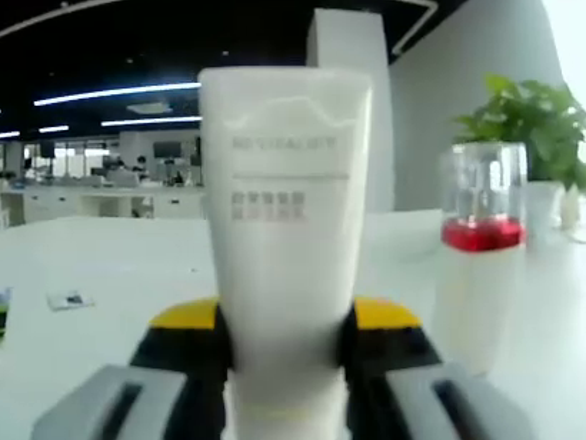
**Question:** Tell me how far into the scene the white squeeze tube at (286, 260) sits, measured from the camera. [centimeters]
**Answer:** 8.8 cm

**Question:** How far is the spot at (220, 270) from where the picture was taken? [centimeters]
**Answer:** 9.1 cm

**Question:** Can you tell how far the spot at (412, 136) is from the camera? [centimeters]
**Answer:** 348.4 cm

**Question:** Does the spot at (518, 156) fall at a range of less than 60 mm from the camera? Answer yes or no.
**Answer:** no

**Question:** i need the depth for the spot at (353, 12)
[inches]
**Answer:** 97.5 in

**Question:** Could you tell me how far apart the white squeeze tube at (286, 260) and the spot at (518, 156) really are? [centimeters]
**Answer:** 11.6 cm

